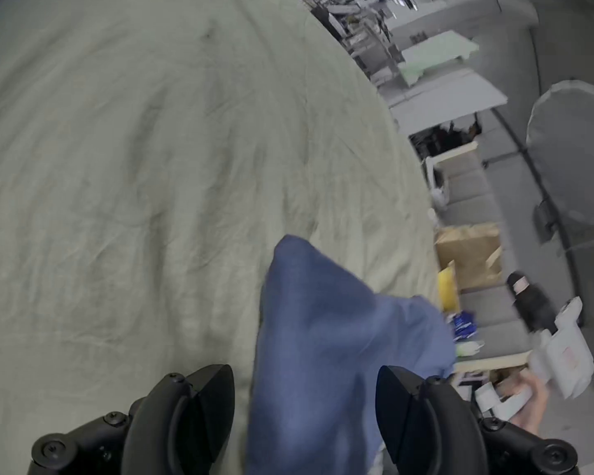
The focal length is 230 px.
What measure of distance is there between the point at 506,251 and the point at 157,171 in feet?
4.12

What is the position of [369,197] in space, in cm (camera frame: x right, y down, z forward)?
(9.8, -5.7, 31.0)

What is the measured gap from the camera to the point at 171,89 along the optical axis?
11.6cm

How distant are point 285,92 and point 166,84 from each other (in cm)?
14.1

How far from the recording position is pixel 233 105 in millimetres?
155

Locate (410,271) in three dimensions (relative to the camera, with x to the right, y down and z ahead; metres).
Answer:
(0.207, 0.058, 0.389)

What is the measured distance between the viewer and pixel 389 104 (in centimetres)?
321.8

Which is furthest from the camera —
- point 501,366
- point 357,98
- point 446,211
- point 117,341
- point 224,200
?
point 446,211

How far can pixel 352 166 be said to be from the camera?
0.30m

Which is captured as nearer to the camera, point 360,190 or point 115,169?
point 115,169

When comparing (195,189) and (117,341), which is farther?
(195,189)

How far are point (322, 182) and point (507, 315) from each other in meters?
1.08

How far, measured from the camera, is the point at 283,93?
21.8 centimetres

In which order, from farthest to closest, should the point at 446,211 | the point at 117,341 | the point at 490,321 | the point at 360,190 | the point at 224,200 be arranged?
the point at 446,211
the point at 490,321
the point at 360,190
the point at 224,200
the point at 117,341

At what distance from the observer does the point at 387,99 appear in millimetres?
3324

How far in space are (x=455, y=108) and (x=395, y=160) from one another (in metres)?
2.77

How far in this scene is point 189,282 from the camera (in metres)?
0.10

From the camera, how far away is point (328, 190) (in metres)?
0.22

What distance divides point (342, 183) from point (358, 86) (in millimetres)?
515

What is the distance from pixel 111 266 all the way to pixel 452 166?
150.8 cm

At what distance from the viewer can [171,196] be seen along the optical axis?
10.3cm

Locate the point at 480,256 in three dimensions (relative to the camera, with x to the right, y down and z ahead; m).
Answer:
(0.643, 0.047, 0.655)

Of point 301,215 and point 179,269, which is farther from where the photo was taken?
point 301,215
